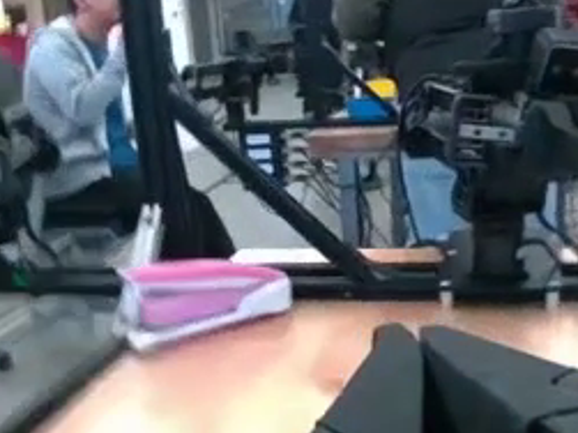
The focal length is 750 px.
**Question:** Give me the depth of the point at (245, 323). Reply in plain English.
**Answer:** Approximately 76.8 cm.

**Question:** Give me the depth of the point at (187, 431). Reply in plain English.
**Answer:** Approximately 57.0 cm.

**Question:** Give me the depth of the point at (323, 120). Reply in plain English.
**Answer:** Approximately 238.2 cm.

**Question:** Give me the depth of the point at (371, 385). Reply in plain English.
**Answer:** Approximately 8.2 cm.

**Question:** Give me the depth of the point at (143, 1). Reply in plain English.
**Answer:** Approximately 78.8 cm.

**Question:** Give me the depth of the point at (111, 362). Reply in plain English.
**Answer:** Approximately 70.9 cm.

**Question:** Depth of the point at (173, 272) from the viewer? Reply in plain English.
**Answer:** It's roughly 72.8 cm from the lens.

